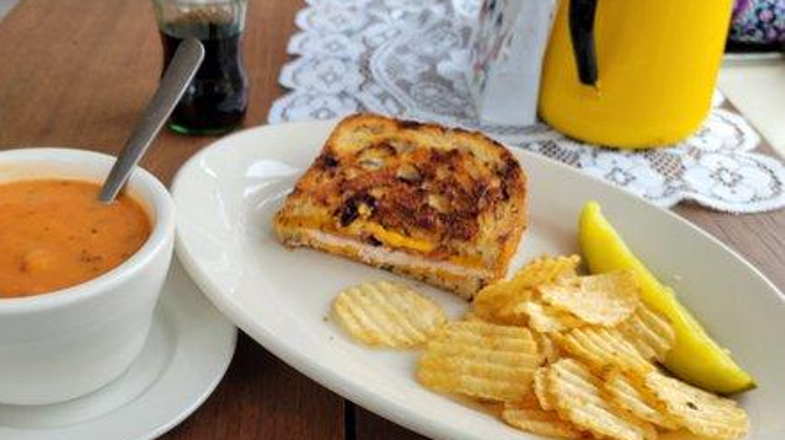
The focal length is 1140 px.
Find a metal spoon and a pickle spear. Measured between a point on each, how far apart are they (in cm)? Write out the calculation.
Metal spoon: at (153, 116), depth ≈ 49.3 cm
Pickle spear: at (663, 298), depth ≈ 48.6 cm
Offset in the image plane ≈ 23.2 cm
Depth offset = 49.3 - 48.6 = 0.7 cm
Straight-line distance = √(offset in the image plane² + depth offset²) = √(23.2² + 0.7²) = 23.2 cm
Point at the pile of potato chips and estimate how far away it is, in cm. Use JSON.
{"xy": [549, 355], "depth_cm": 45.6}
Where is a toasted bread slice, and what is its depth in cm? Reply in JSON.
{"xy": [411, 201], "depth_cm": 54.8}
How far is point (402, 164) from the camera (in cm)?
56.8
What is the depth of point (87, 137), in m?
0.66
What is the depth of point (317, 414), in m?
0.46
